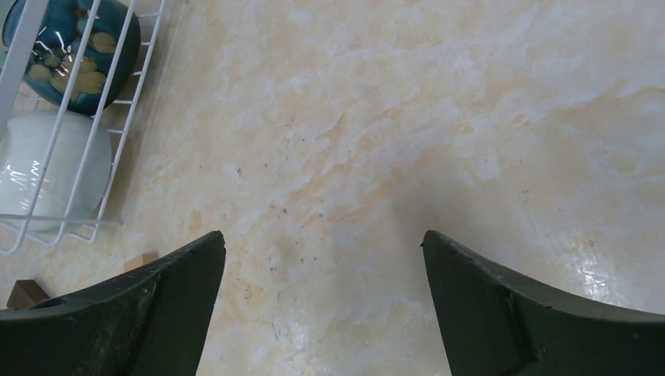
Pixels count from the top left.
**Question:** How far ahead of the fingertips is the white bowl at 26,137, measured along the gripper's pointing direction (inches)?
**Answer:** ~4.9 in

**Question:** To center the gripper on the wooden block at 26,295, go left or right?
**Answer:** Left

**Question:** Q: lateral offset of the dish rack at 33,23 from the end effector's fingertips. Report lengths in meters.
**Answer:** 0.199 m to the left

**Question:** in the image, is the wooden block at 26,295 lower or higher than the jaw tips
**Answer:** Lower

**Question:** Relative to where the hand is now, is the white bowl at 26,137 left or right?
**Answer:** Left

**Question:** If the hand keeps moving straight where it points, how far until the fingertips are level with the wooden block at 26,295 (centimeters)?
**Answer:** ~6.0 cm

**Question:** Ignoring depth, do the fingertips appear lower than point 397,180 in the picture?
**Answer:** Yep

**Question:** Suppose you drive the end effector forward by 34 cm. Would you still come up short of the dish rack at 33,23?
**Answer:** Nope

